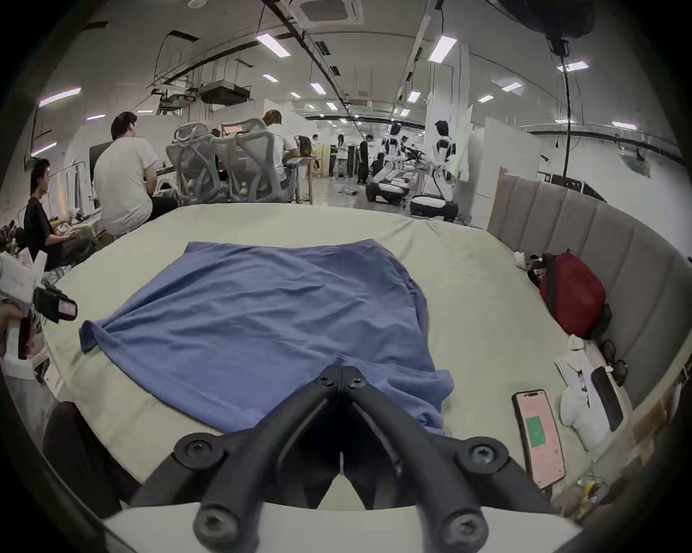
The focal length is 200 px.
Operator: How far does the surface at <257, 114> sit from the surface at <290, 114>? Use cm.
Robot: About 128.9 centimetres
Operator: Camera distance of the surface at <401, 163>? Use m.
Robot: About 3.347 metres
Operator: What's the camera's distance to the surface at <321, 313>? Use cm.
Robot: About 33.1 centimetres
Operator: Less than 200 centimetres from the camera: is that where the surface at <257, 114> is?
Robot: No
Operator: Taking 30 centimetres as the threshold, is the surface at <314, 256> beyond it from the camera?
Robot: Yes
